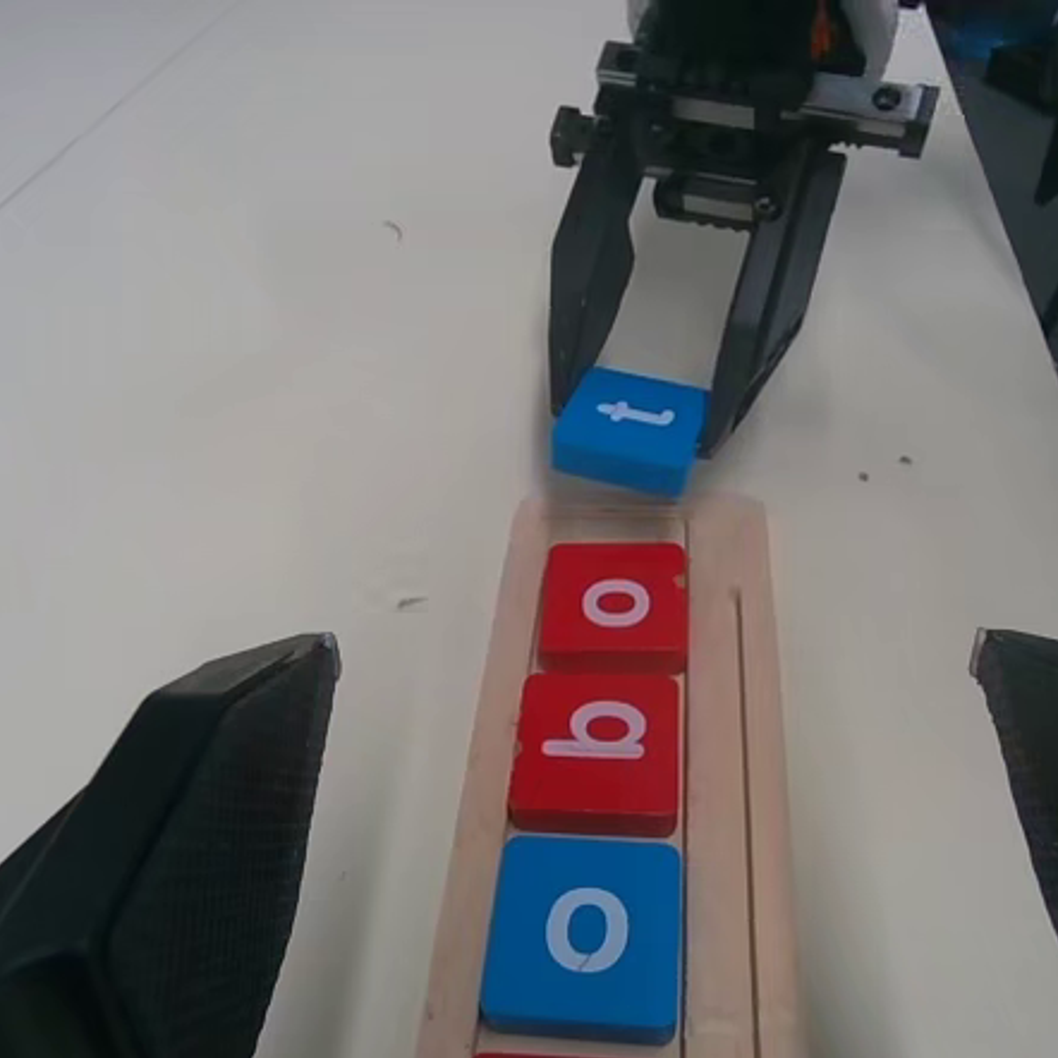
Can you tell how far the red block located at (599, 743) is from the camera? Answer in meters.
That's 0.175 m.
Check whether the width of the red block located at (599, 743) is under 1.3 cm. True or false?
false
